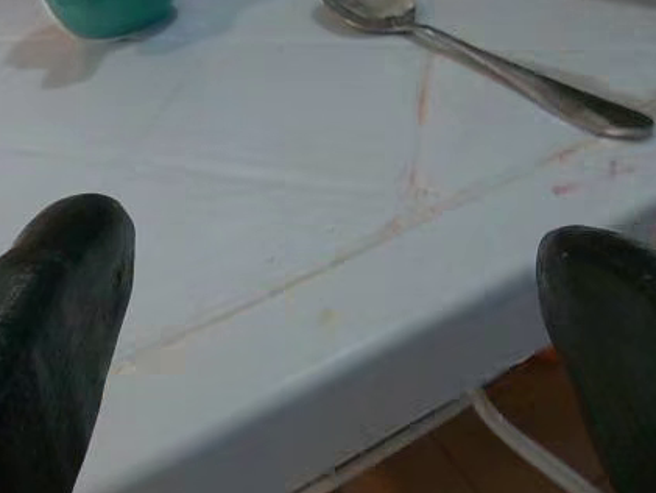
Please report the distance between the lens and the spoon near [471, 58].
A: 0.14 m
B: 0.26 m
B
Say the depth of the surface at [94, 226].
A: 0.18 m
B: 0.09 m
B
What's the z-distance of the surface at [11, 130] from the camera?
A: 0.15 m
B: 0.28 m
B
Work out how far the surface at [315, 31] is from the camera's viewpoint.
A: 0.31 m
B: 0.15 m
A
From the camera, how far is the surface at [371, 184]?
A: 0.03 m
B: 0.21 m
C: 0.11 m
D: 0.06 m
B
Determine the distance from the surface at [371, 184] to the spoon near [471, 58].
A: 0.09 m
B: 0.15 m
A
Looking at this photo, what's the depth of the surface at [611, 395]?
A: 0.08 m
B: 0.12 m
A
